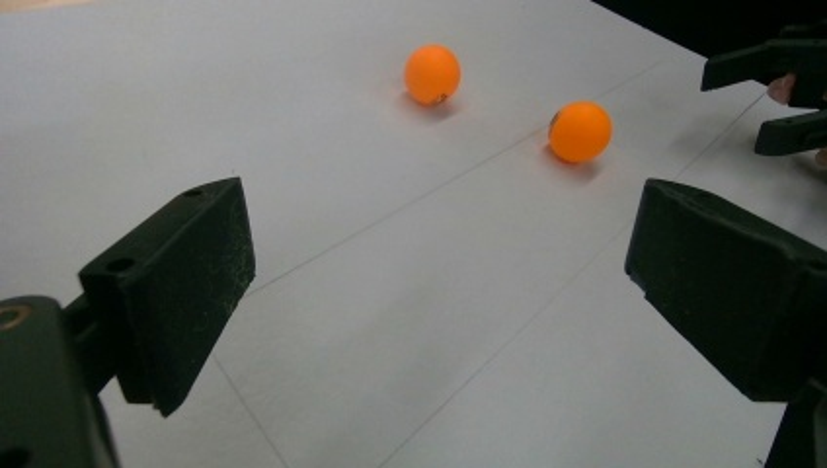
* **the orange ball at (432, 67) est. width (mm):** 38
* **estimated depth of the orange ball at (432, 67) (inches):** 11.2
